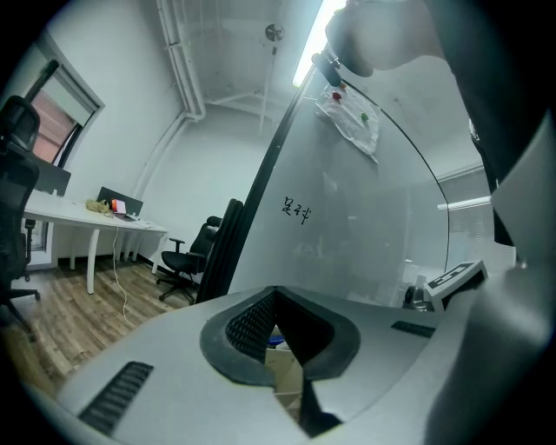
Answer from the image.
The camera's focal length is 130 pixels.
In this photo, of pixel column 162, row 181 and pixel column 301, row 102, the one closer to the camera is pixel column 301, row 102.
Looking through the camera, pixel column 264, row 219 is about 0.195m away.
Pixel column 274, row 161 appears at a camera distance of 0.205m.
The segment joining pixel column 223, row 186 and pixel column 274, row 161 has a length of 1.996m.
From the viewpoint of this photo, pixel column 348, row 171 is 0.240m away.
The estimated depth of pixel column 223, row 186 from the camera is 1.961m.
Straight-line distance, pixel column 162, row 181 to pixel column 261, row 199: 2.554m.
